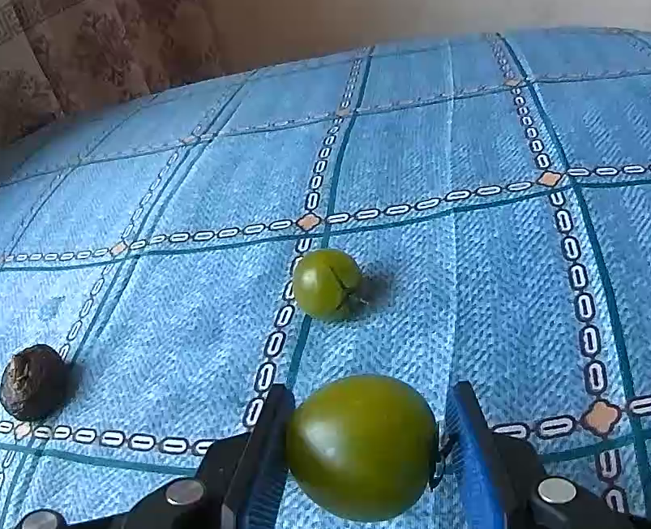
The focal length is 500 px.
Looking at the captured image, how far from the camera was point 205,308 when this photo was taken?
235 millimetres

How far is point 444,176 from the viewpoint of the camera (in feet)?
0.84

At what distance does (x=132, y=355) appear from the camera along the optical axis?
0.22m

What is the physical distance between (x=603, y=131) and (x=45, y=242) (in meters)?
0.38

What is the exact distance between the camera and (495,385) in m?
0.16

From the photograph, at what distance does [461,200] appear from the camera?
237 millimetres

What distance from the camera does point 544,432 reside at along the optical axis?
144 mm

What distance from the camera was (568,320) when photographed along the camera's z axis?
0.563 feet

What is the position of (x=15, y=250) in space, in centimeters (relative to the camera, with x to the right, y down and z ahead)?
(-23.7, -1.1, 32.8)

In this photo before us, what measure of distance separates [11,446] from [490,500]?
0.23 metres

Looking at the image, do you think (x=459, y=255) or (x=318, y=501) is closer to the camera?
(x=318, y=501)

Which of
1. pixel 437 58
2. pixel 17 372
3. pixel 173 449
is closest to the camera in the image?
pixel 173 449

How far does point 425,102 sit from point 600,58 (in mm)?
148

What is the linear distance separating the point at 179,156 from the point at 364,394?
0.30 meters

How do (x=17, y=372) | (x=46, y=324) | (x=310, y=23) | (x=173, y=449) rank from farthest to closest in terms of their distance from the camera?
(x=310, y=23) > (x=46, y=324) > (x=17, y=372) > (x=173, y=449)

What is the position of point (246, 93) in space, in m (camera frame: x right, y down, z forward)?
(-0.075, -0.157, 0.439)

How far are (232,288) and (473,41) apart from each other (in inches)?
12.93

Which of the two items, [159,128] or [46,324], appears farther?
[159,128]

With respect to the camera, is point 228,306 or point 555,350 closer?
point 555,350

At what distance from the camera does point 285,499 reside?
153 millimetres

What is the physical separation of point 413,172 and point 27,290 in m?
0.26

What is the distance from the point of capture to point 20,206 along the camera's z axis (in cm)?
38.0

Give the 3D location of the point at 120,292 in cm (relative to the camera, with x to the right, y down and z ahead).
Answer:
(-11.5, 1.5, 26.2)
